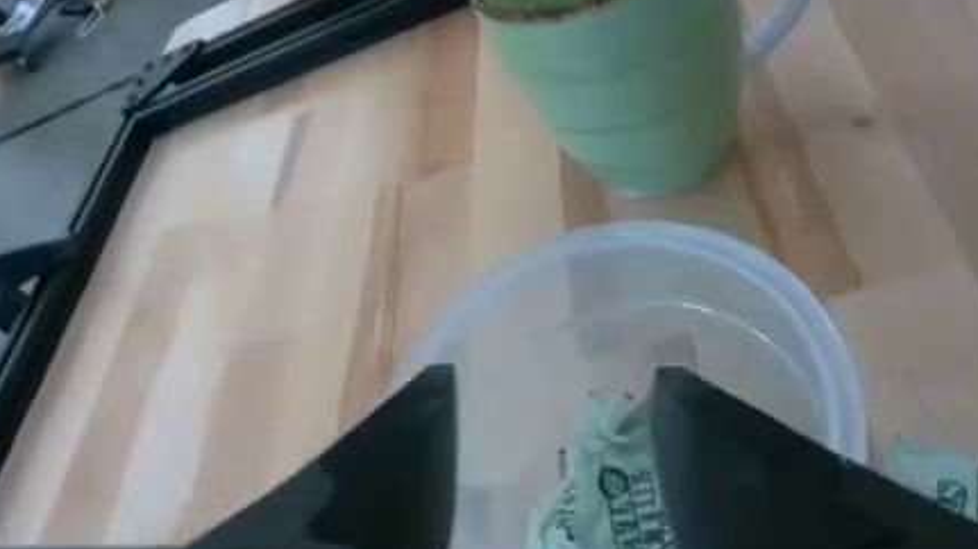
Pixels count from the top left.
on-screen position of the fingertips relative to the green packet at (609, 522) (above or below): Above
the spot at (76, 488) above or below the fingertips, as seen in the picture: Below
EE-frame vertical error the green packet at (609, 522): 4.9 centimeters down
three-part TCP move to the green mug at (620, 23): 2.9 centimeters right / 5.1 centimeters up / 14.0 centimeters forward
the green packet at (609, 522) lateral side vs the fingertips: Right
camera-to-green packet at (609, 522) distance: 15.8 centimeters
